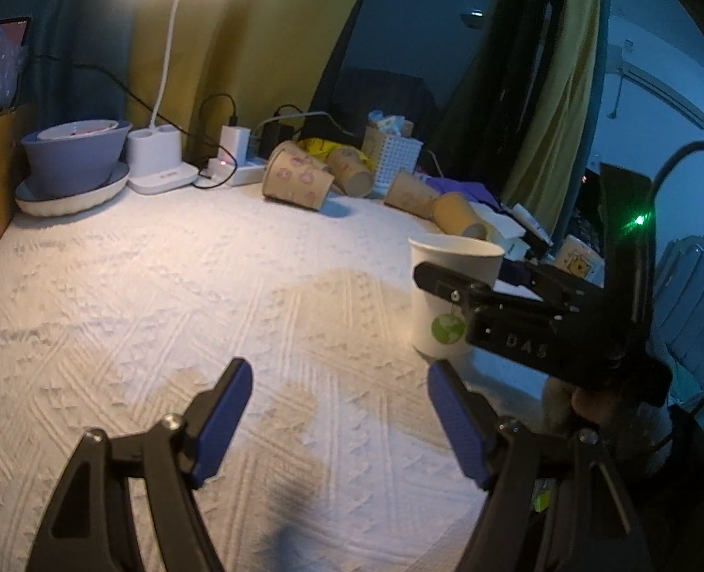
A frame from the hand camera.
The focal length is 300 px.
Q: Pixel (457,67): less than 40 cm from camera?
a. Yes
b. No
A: b. No
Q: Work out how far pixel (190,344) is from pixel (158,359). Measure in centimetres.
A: 2.4 cm.
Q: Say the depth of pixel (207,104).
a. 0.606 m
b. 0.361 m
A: b. 0.361 m
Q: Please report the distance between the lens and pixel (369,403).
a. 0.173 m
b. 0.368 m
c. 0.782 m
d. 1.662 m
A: a. 0.173 m
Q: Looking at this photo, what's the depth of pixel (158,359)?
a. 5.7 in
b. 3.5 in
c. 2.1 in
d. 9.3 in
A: a. 5.7 in
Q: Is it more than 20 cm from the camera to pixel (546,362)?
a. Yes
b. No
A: b. No
